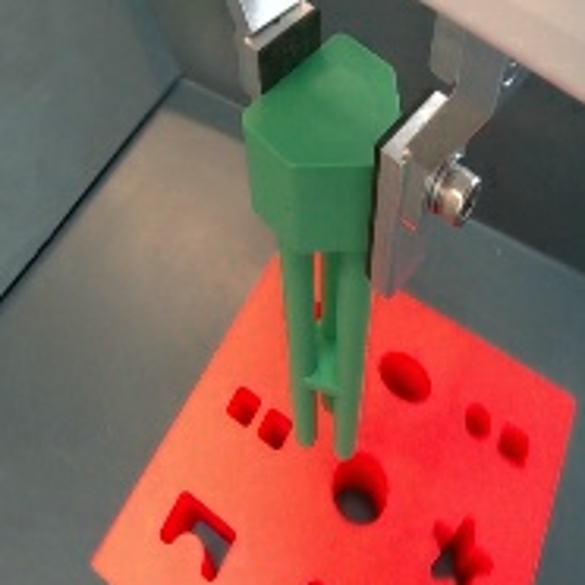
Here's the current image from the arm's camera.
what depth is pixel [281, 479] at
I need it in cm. Roughly 30.7 centimetres.
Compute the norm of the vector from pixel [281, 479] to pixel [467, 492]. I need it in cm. Roughly 11.7 centimetres.
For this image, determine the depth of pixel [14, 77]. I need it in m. Roughly 0.447 metres.
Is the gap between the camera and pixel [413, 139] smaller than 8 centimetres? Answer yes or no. No.
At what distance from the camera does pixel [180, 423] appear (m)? Roughly 0.325 metres.
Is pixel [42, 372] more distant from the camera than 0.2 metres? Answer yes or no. Yes.
